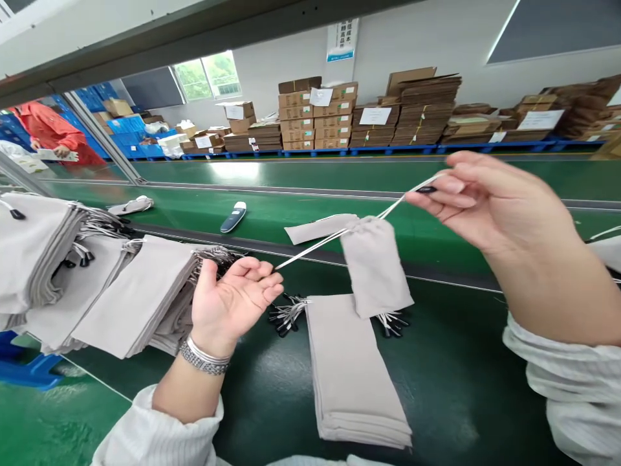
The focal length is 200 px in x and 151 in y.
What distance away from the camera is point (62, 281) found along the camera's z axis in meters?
0.221

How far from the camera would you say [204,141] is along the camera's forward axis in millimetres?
3286

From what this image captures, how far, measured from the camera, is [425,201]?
0.788 feet

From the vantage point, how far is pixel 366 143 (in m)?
3.182

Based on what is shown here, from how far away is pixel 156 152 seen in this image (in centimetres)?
379.8

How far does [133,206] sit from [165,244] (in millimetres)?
574

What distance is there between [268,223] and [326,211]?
6.94 inches

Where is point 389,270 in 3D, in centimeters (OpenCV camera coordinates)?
(8.6, 5.7, 25.4)

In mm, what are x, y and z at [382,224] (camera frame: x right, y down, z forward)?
(74, -11, 238)

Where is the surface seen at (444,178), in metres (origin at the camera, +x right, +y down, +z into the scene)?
(0.120, -0.066, 0.220)

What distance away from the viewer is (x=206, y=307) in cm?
21.3

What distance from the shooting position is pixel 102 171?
1567 millimetres

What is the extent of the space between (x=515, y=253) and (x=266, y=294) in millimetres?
241

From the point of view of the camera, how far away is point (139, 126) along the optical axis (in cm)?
364.8

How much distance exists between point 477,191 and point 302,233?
0.317m

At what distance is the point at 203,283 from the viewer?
0.224m

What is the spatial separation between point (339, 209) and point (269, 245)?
26.5cm

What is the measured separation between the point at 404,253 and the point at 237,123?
4.041m
